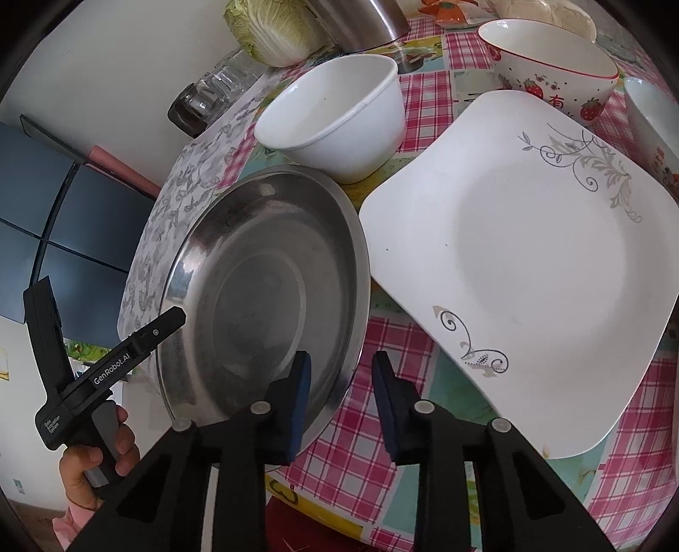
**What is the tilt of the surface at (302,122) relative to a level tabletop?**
roughly 82 deg

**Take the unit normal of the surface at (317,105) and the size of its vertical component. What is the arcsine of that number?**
roughly 11 deg

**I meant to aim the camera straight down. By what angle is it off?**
roughly 35 deg

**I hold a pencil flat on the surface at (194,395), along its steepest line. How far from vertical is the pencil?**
roughly 55 deg

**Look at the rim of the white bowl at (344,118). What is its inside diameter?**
roughly 10.9 centimetres

